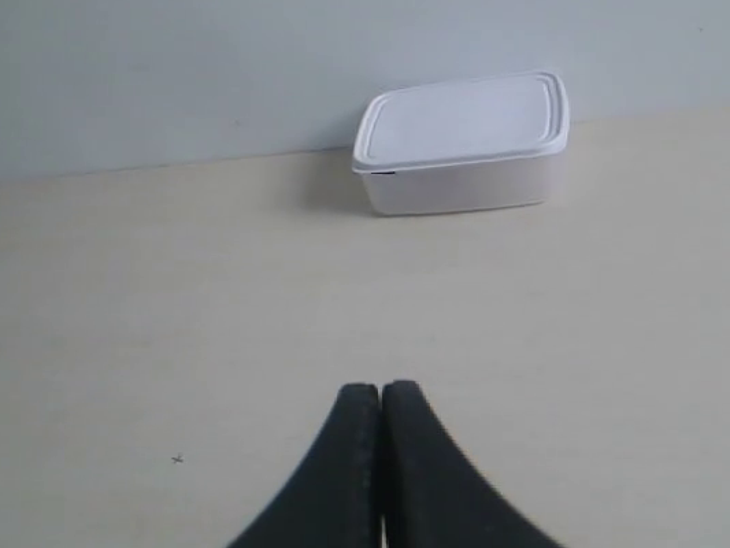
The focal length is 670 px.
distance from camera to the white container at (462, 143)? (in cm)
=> ~57.1 cm
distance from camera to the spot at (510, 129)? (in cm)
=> ~56.7 cm
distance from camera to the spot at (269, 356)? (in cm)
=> ~53.0 cm
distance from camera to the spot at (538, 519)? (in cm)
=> ~38.8 cm
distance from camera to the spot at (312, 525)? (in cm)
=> ~7.6 cm
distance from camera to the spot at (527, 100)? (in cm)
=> ~59.4 cm
